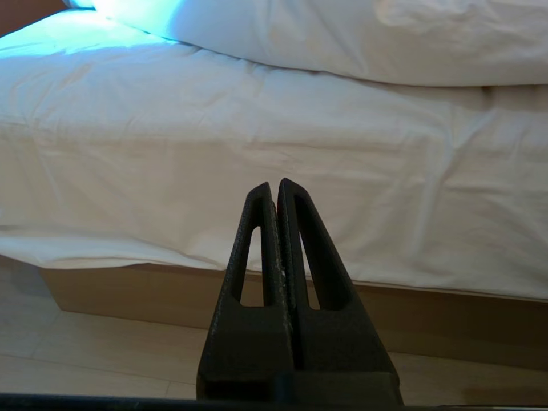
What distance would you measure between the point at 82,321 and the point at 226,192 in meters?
0.605

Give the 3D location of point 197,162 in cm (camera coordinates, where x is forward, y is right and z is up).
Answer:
(51.1, -10.6, 5.9)

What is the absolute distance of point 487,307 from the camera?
0.672 meters

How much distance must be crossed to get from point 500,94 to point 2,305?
1137mm

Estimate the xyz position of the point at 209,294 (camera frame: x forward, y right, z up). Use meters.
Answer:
(0.757, -0.134, -0.182)

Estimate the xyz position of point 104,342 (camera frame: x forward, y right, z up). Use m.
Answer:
(0.827, -0.391, -0.317)

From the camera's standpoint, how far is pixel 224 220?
0.553 meters

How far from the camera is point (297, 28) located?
1.637 feet

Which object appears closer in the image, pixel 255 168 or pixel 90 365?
pixel 255 168

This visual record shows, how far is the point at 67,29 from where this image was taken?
0.814 meters

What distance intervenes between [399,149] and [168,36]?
0.507 meters

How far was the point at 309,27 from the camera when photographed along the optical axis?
487 millimetres

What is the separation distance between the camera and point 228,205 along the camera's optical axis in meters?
0.540

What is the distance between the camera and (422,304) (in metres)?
0.688

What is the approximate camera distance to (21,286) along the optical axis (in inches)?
37.20

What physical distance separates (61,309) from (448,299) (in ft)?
2.861

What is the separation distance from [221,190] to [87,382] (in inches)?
22.17

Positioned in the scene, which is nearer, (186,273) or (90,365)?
(186,273)

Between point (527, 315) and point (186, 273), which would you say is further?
point (527, 315)

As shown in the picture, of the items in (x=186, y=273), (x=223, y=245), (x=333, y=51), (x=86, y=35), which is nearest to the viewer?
(x=333, y=51)

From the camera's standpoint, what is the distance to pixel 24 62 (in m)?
0.624

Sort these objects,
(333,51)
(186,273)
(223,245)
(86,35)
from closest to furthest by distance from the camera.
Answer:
(333,51) < (223,245) < (186,273) < (86,35)

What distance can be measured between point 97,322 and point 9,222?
0.357 meters
